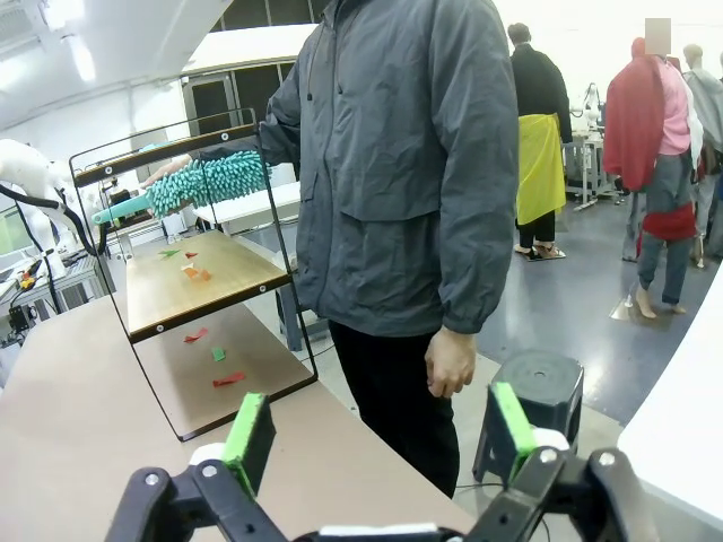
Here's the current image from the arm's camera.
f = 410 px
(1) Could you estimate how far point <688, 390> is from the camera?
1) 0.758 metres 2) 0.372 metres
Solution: 2)
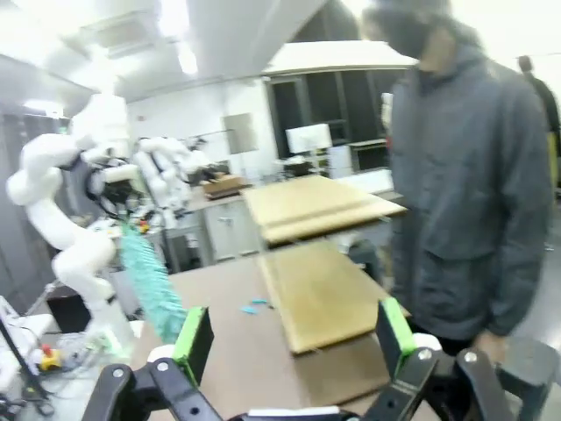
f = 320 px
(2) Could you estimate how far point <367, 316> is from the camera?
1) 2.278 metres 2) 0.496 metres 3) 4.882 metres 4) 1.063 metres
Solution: 2)
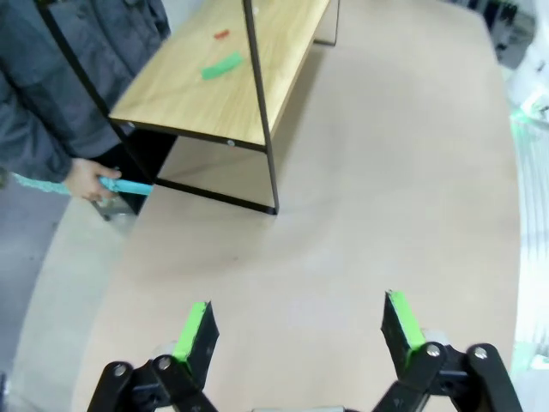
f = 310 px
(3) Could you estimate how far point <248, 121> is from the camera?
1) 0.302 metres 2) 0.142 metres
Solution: 1)
